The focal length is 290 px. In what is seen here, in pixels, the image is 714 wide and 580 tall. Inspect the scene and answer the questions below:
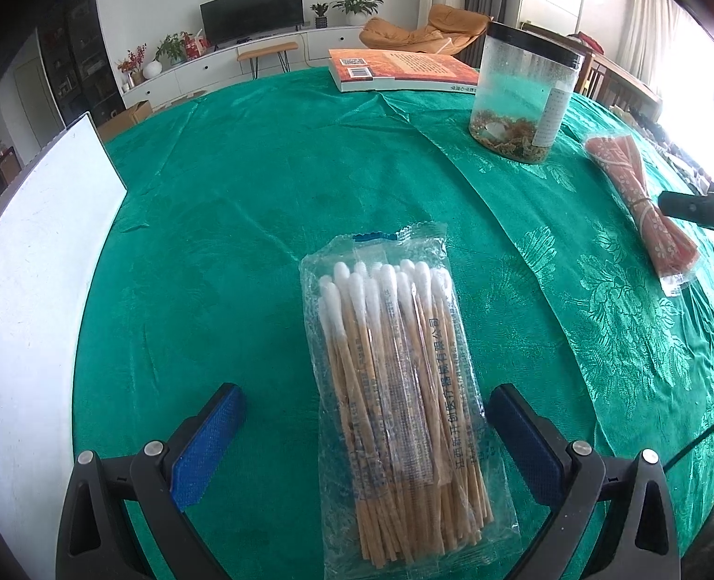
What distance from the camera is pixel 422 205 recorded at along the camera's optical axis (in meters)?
0.168

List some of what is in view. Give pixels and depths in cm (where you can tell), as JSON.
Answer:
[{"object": "green tablecloth", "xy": [250, 225], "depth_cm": 16.3}, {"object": "orange book", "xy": [400, 70], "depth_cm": 28.0}, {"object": "white board", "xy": [30, 281]}]

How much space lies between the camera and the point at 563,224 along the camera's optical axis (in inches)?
6.38

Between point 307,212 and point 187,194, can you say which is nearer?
point 307,212

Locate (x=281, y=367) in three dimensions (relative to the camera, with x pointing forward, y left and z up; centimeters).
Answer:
(11.6, 3.2, -3.3)

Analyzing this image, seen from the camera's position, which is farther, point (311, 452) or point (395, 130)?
point (395, 130)

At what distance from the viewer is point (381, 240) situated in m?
0.118

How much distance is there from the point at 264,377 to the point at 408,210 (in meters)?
0.121

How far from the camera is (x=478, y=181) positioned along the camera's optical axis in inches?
7.20

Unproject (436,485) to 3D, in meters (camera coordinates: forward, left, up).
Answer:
(0.073, -0.025, -0.061)

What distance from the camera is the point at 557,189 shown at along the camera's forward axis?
0.185 metres

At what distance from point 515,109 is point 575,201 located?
89 millimetres

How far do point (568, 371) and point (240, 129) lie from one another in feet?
1.078

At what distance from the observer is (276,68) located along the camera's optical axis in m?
1.848

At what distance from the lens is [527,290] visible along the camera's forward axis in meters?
0.133

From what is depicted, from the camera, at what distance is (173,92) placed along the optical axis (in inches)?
67.55

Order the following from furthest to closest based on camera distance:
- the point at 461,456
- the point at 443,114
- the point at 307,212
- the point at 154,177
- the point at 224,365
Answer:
the point at 443,114, the point at 154,177, the point at 307,212, the point at 224,365, the point at 461,456

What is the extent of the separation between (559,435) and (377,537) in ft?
0.215
